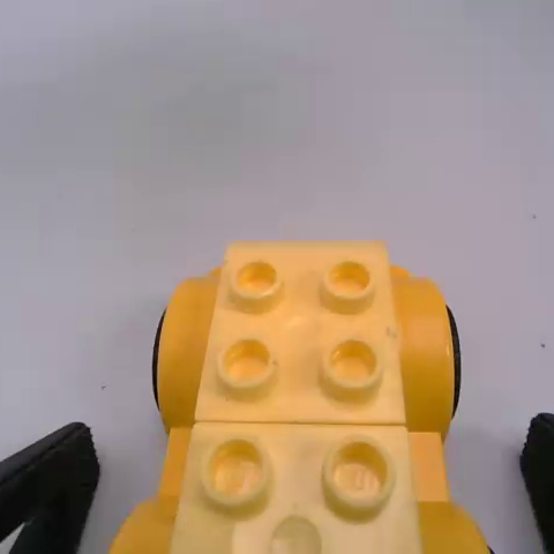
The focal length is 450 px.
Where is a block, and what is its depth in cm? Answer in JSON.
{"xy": [268, 487], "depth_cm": 5.9}
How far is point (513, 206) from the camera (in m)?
0.152
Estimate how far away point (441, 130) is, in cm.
18.1
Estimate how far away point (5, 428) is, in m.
0.107
